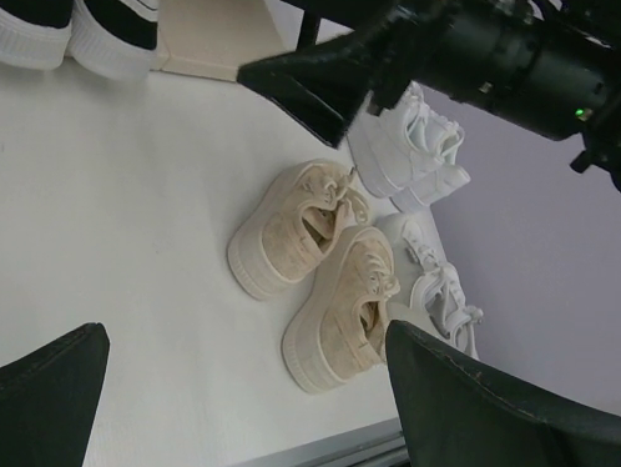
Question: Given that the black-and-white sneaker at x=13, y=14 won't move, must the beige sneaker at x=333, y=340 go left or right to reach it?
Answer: left

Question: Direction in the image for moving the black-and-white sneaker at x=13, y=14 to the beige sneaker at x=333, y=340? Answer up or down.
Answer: down

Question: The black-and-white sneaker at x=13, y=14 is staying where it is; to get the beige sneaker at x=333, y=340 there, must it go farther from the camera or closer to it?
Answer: closer

